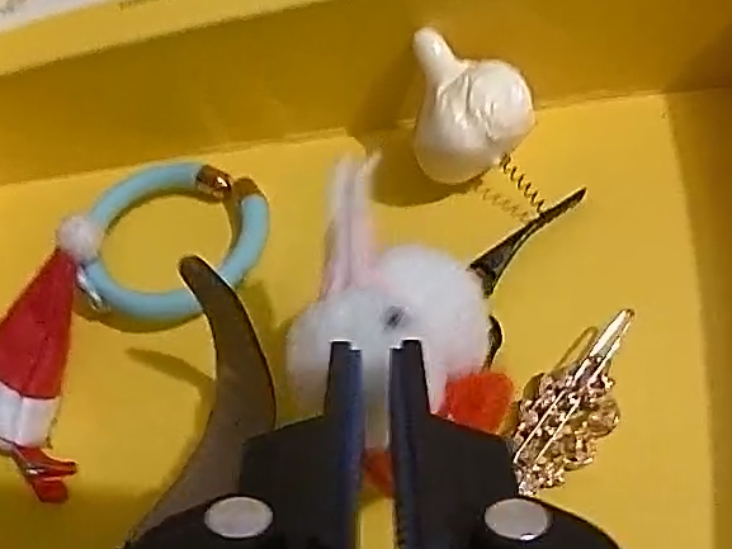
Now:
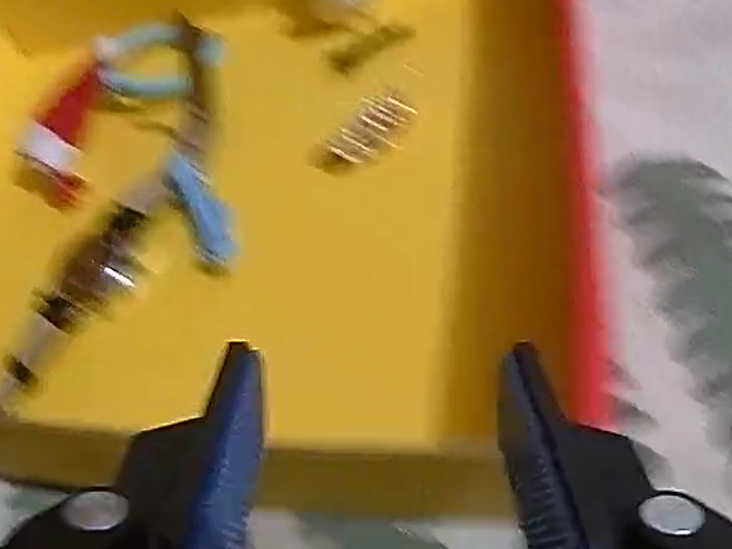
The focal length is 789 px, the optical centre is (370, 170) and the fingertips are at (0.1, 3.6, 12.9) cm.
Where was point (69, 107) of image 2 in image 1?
[28, 330]
